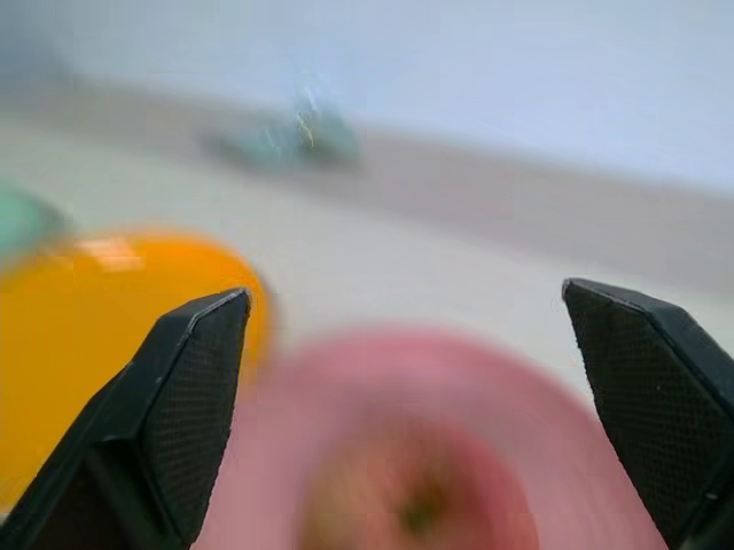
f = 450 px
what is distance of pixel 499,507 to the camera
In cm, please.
18.4 cm
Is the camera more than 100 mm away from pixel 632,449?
no
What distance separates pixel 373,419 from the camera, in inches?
8.9 in
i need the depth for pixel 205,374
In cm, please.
7.7 cm
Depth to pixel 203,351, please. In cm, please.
7.6 cm
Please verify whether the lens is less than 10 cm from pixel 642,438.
yes
